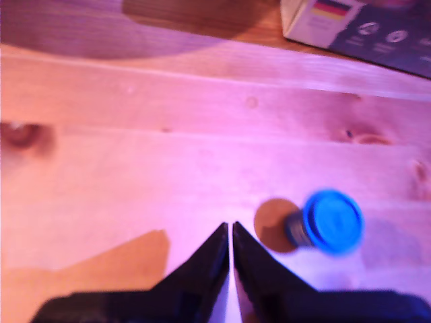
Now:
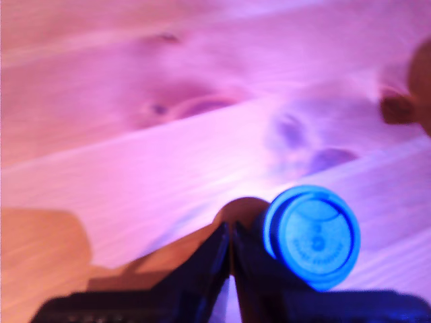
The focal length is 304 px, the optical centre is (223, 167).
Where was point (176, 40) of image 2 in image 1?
[360, 99]
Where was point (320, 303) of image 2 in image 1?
on the gripper
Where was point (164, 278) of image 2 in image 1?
on the gripper
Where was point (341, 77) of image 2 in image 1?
out of view
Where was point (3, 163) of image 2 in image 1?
[269, 136]
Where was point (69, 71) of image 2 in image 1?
[305, 99]
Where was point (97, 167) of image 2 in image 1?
[315, 155]
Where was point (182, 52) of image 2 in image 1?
[364, 106]
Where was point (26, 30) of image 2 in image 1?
[286, 70]
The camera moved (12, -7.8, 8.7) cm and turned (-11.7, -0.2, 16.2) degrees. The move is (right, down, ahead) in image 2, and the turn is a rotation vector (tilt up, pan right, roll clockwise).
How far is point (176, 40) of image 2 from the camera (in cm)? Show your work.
In image 1: (360, 99)
Lens distortion: small
Without the rotation = (360, 99) rotated by (11.7, 0.2, -16.2) degrees = (337, -10)
Parallax in x = 337 - 176 = 161 px
Pixels from centre = 337 - 223 = 114 px
Depth = (focal length * move right - pixels from centre * move ahead) / parallax = (304 * 12 - 114 * 8.7) / 161 = (3648 - 991.8) / 161 = 2656.2 / 161 = 16.5 cm
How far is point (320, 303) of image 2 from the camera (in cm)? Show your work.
In image 1: it moves with the camera, so can't triangulate
Depth by eye ~ 5.4 cm
